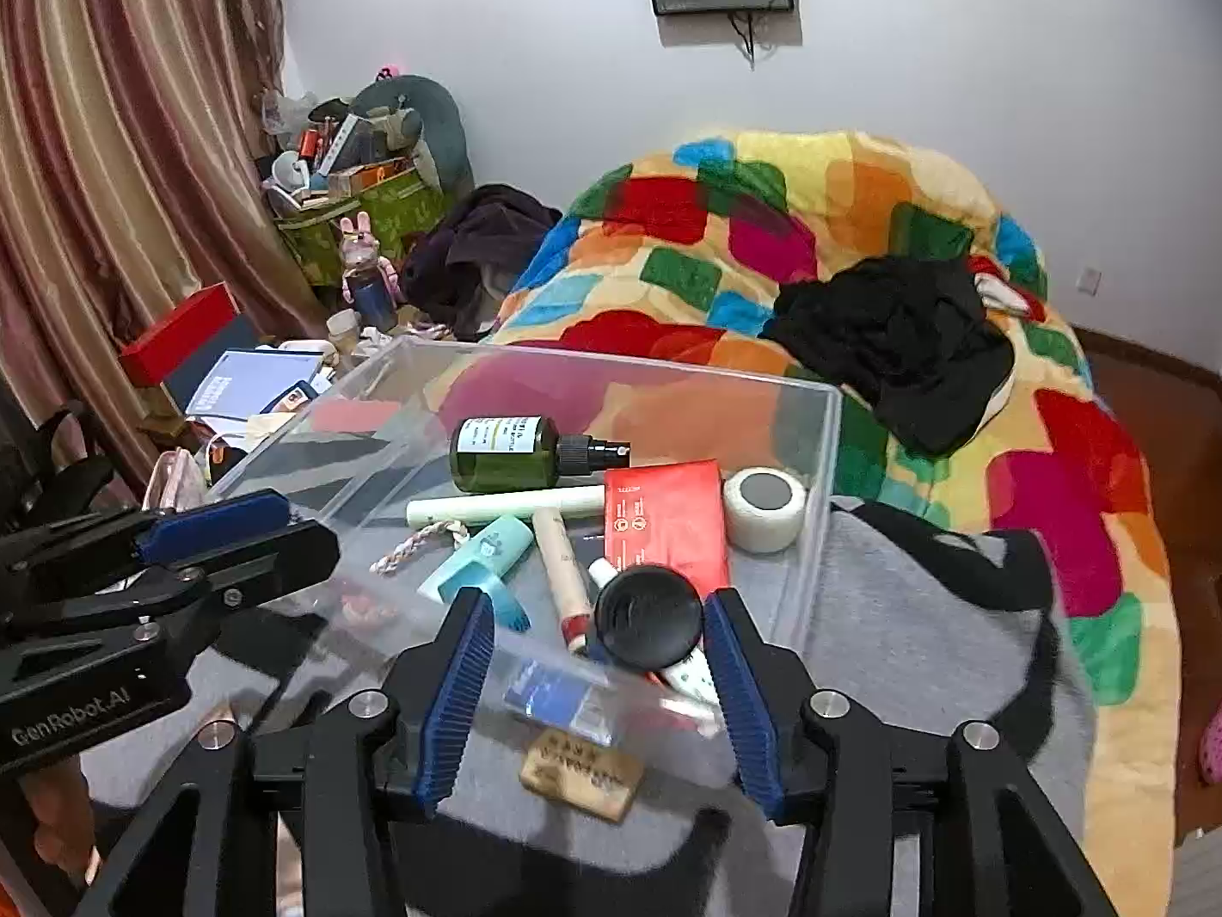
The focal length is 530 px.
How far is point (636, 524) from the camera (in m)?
0.236
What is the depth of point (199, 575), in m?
0.104
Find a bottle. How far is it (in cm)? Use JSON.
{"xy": [496, 454], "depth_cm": 26.9}
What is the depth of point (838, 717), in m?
0.068
